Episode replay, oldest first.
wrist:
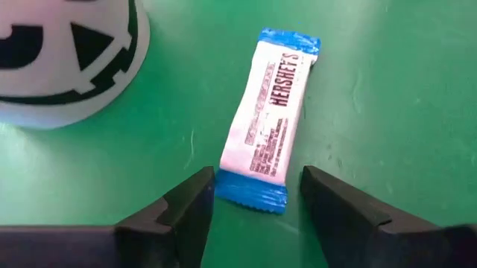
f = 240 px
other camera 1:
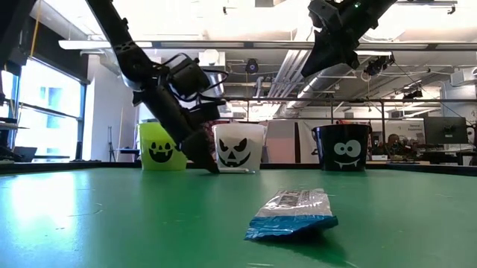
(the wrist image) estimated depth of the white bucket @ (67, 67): 103 millimetres
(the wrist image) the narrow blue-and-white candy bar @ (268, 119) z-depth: 109 millimetres
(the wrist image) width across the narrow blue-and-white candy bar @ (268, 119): 27 millimetres
